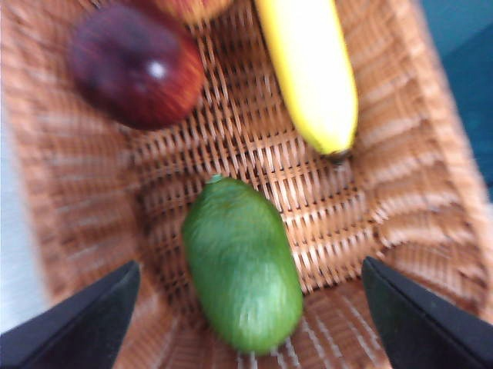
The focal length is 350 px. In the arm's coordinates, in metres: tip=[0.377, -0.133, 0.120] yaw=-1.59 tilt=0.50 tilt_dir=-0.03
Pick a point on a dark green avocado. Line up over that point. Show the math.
Dark green avocado: pixel (243, 265)
Going straight down, the gripper lands at: (254, 262)
Offset right in the picture ≈ -0.005 m
Offset up in the picture ≈ -0.002 m
Picture right, in the arm's axes = (cos(yaw), sin(yaw)) = (cos(-1.59), sin(-1.59)) = (-0.019, -1.000)
Picture up, in the arm's axes = (-sin(yaw), cos(yaw)) = (1.000, -0.019)
Move = offset right × picture right + offset up × picture up = -0.005 × (-0.019, -1.000) + (-0.002) × (1.000, -0.019) = (-0.002, 0.005) m
Target = tip + move = (0.377, -0.133) + (-0.002, 0.005) = (0.375, -0.128) m
Distance to move = √((-0.002)² + 0.005²) = 0.005 m
Lined up to begin with (within 0.02 m)? 0.005 < 0.02, so yes
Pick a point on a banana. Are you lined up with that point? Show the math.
Banana: pixel (310, 69)
Going straight down, the gripper lands at: (254, 262)
Offset right in the picture ≈ 0.029 m
Offset up in the picture ≈ 0.098 m
Picture right, in the arm's axes = (cos(yaw), sin(yaw)) = (cos(-1.59), sin(-1.59)) = (-0.019, -1.000)
Picture up, in the arm's axes = (-sin(yaw), cos(yaw)) = (1.000, -0.019)
Move = offset right × picture right + offset up × picture up = 0.029 × (-0.019, -1.000) + 0.098 × (1.000, -0.019) = (0.097, -0.031) m
Target = tip + move = (0.377, -0.133) + (0.097, -0.031) = (0.474, -0.164) m
Distance to move = √(0.097² + (-0.031)²) = 0.102 m
Lined up (within 0.02 m)? 0.102 ≥ 0.02, so no
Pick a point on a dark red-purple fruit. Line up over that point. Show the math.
Dark red-purple fruit: pixel (136, 64)
Going straight down, the gripper lands at: (254, 262)
Offset right in the picture ≈ -0.054 m
Offset up in the picture ≈ 0.089 m
Picture right, in the arm's axes = (cos(yaw), sin(yaw)) = (cos(-1.59), sin(-1.59)) = (-0.019, -1.000)
Picture up, in the arm's axes = (-sin(yaw), cos(yaw)) = (1.000, -0.019)
Move = offset right × picture right + offset up × picture up = -0.054 × (-0.019, -1.000) + 0.089 × (1.000, -0.019) = (0.090, 0.052) m
Target = tip + move = (0.377, -0.133) + (0.090, 0.052) = (0.467, -0.081) m
Distance to move = √(0.090² + 0.052²) = 0.104 m
Lined up to begin with (within 0.02 m)? 0.104 ≥ 0.02, so no
